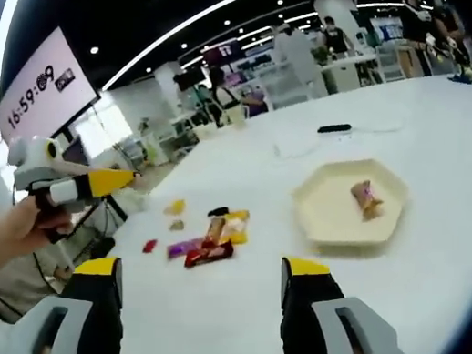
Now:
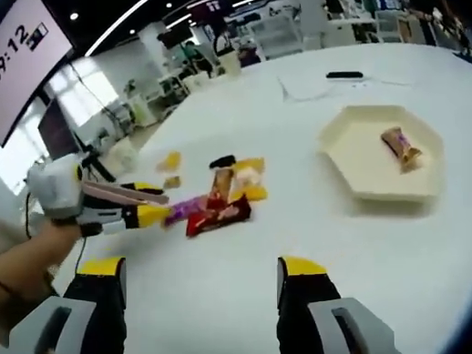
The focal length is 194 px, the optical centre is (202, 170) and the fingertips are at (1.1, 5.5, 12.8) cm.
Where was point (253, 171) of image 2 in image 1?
[240, 221]
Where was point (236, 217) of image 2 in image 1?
[222, 255]
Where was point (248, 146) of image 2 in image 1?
[240, 198]
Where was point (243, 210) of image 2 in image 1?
[227, 250]
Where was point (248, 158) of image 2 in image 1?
[238, 210]
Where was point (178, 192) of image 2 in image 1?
[181, 233]
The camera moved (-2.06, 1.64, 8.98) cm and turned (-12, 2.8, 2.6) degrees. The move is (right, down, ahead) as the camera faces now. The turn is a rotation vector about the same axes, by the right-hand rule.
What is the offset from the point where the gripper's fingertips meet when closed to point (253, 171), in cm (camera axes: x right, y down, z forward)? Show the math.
Same point in image 1: (240, 221)
Lens distortion: small
Corrected for the turn = (240, 221) rotated by (12, -2.8, -2.6) degrees = (230, 178)
Shift in x = 230 - 253 = -23 px
Pixels from centre = 230 - 202 = 28 px
Depth = (focal length * move right - pixels from centre * move ahead) / shift = (194 * (-2.06) - 28 * 8.98) / (-23) = (-399.64 - 251.44) / (-23) = -651.08 / (-23) = 28.3 cm
Right of the camera ~ 7.7 cm
Down from the camera ~ 0.1 cm
Offset = (right, down, depth) - fingertips = (7.7, 0.1, 28.3) - (1.1, 5.5, 12.8) = (6.6, -5.4, 15.5) cm
Between the fingers? no
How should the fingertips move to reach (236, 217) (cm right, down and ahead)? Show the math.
Same point in image 1: (222, 255)
Lens distortion: small
Corrected for the turn = (222, 255) rotated by (12, -2.8, -2.6) degrees = (214, 209)
Shift in x = 214 - 236 = -22 px
Pixels from centre = 214 - 202 = 12 px
Depth = (focal length * move right - pixels from centre * move ahead) / shift = (194 * (-2.06) - 12 * 8.98) / (-22) = (-399.64 - 107.76) / (-22) = -507.4 / (-22) = 23.1 cm
Right of the camera ~ 4.2 cm
Down from the camera ~ 5.9 cm
Offset = (right, down, depth) - fingertips = (4.2, 5.9, 23.1) - (1.1, 5.5, 12.8) = (3.1, 0.4, 10.3) cm
Between the fingers? no
